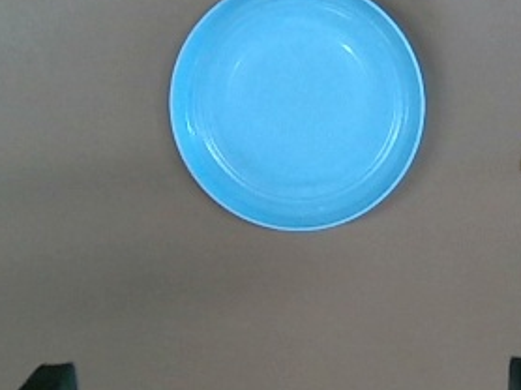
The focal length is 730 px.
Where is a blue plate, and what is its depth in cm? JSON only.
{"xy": [297, 90], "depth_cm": 57.8}
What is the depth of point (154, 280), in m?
0.60
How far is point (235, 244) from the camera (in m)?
0.60
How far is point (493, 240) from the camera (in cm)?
59.2
